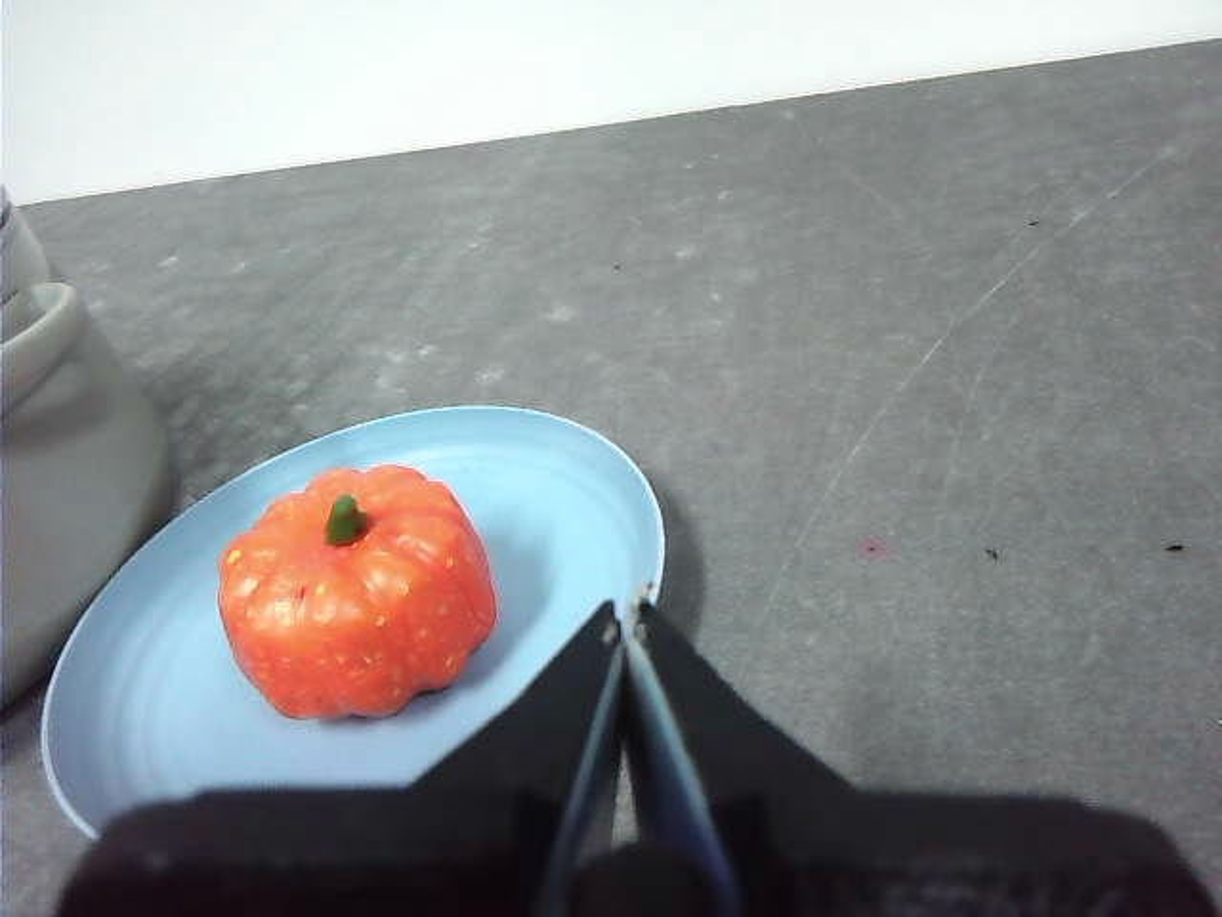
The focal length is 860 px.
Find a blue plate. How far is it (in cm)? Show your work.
Position in the image: (149, 717)
Endpoints: (71, 819), (585, 428)
Apparent span = √((585 - 71)² + (819 - 428)²) = 646 px
True span ≈ 19.9 cm
Distance = focal length · true span / apparent span = 860 · 19.9 / 646 = 26.5 cm
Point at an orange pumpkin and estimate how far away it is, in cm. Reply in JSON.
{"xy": [358, 602], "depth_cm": 23.6}
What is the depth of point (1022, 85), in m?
0.619
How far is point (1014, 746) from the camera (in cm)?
22.5
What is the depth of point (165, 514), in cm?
35.2
